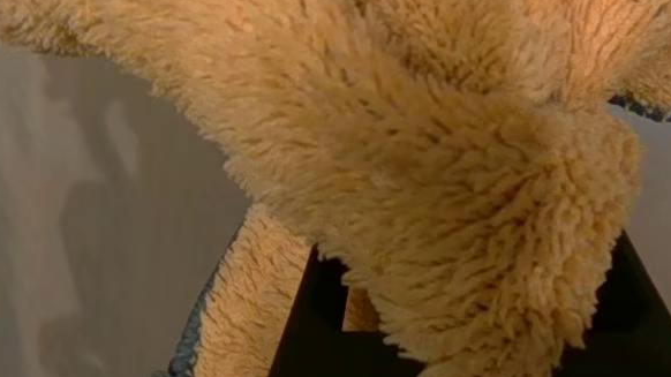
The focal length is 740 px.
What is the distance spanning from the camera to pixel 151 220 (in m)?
0.18

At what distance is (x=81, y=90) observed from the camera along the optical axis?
0.17 m

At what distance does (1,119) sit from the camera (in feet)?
0.56

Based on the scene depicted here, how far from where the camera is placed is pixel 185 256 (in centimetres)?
18.3

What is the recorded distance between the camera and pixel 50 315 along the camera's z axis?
0.627ft

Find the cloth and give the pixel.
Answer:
[369, 21]

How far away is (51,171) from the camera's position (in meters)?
0.18

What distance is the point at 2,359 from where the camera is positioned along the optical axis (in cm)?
19.7
